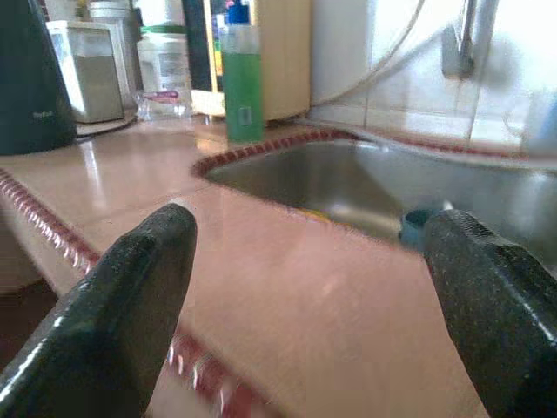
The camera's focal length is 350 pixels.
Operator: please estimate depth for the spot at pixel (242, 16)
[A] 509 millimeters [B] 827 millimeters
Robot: A
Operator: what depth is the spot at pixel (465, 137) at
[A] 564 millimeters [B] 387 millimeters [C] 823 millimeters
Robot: A
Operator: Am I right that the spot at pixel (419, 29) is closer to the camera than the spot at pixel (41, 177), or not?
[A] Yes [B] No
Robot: B
